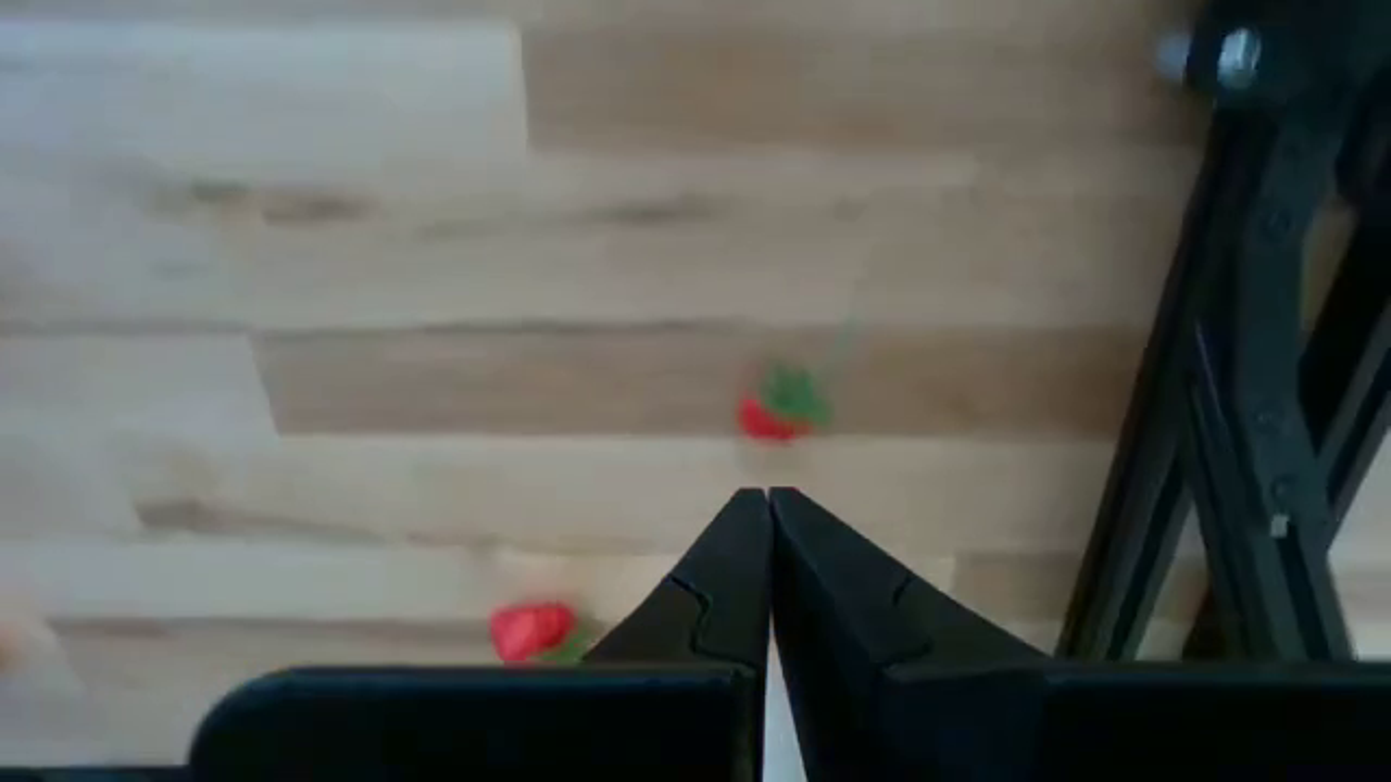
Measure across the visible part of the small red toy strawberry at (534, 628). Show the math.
True size: about 3.3 cm
Edge pixels: (492, 639), (574, 619)
Apparent size = sqrt((574 - 492)^2 + (639 - 619)^2) = 84 px
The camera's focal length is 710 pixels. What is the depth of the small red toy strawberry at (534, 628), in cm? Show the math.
Depth = focal length * true size / apparent size = 710 * 3.3 / 84 = 27.9 cm
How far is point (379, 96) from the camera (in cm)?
20.6
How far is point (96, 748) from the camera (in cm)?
33.3
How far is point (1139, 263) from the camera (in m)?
0.229
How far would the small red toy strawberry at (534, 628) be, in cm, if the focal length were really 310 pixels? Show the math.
Depth = focal length * true size / apparent size = 310 * 3.3 / 84 = 12.2 cm
